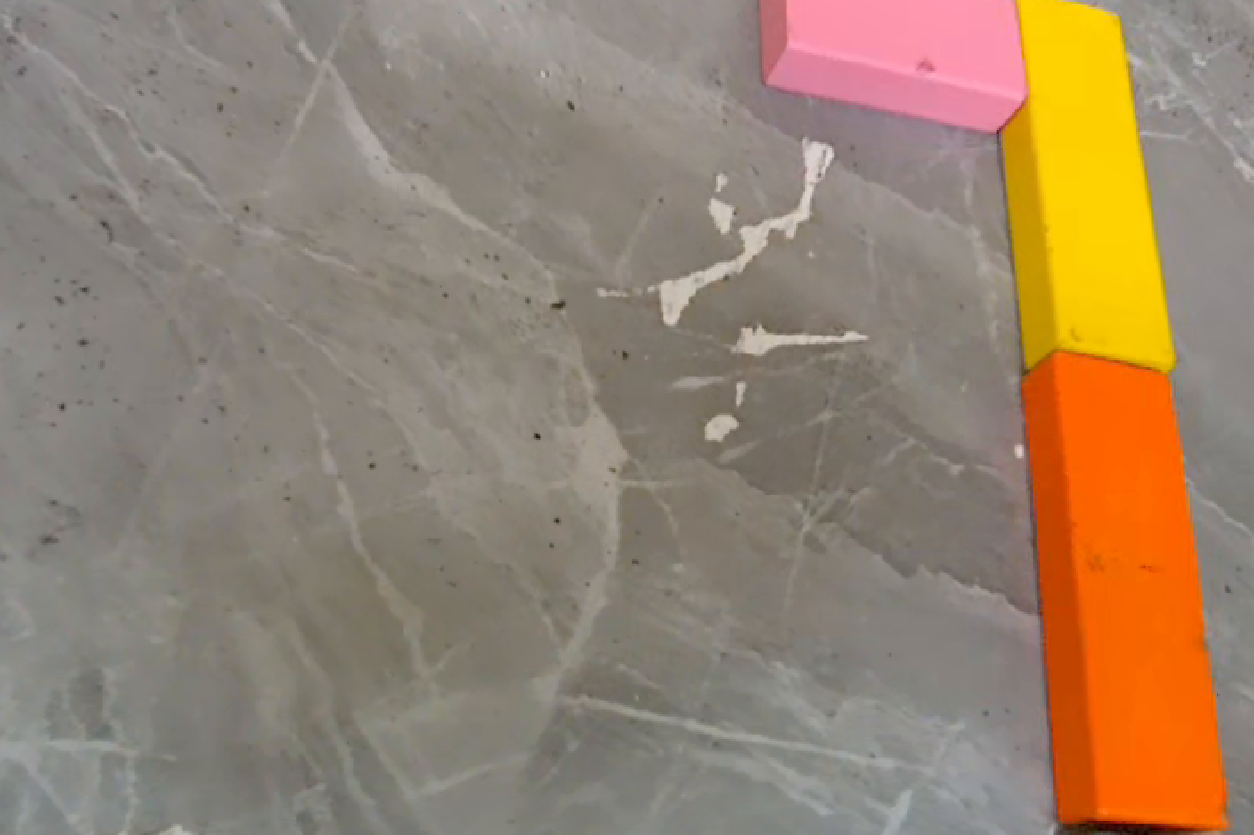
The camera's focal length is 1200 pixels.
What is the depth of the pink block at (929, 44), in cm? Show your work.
Actual size ≈ 6.4 cm
Edges: (760, 8), (1025, 65)
Apparent size = √((1025 - 760)² + (65 - 8)²) = 271 px
Depth = focal length × actual size / apparent size = 1200 × 6.4 / 271 = 28.3 cm
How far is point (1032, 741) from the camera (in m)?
0.23
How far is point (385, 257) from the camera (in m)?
0.22
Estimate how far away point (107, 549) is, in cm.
19.1
